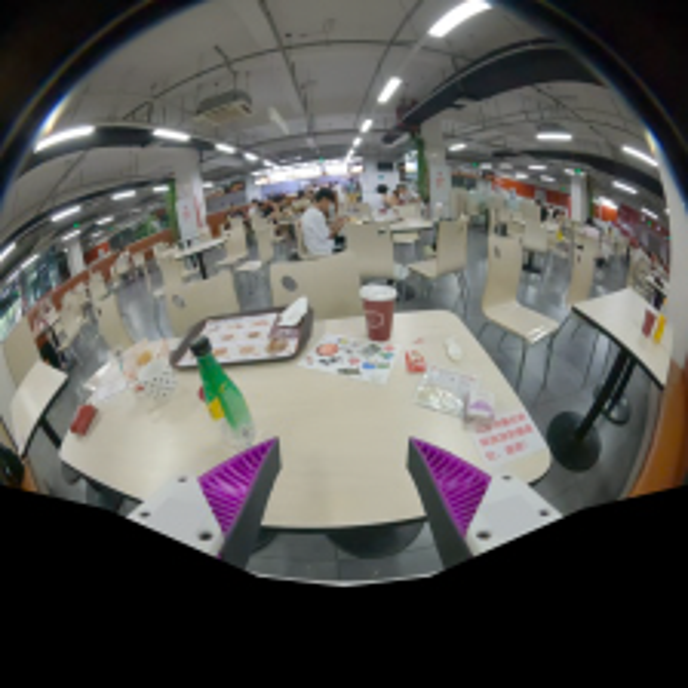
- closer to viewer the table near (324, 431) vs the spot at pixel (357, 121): The table near (324, 431)
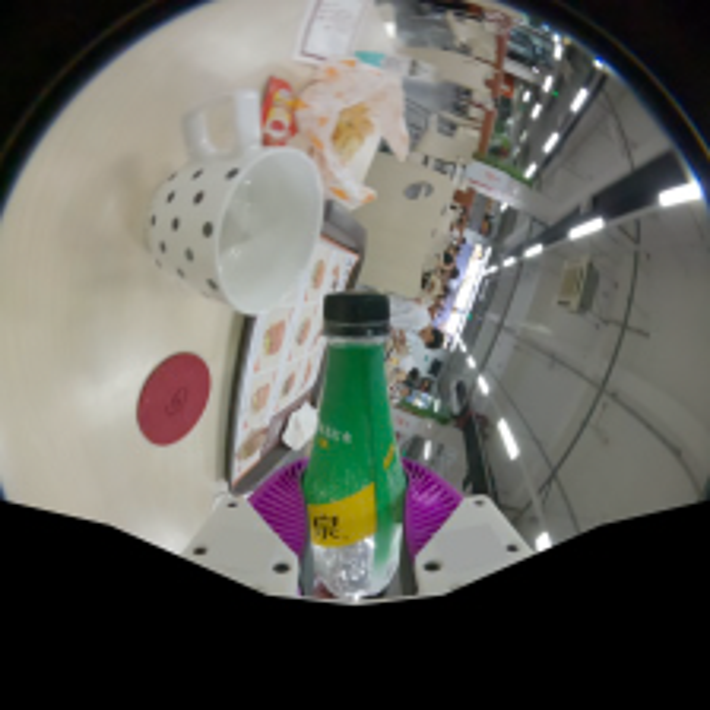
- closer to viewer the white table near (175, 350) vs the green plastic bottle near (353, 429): The green plastic bottle
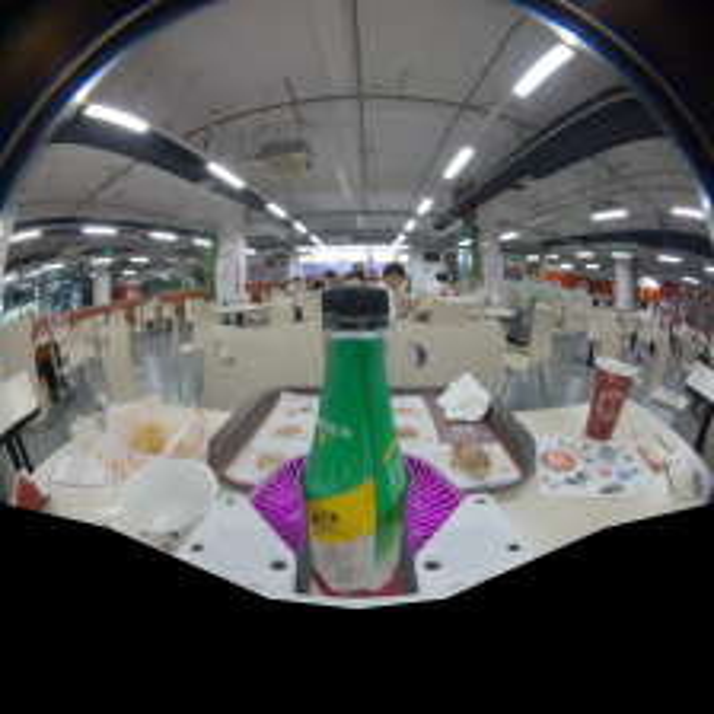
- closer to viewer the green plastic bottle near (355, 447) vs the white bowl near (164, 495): The green plastic bottle
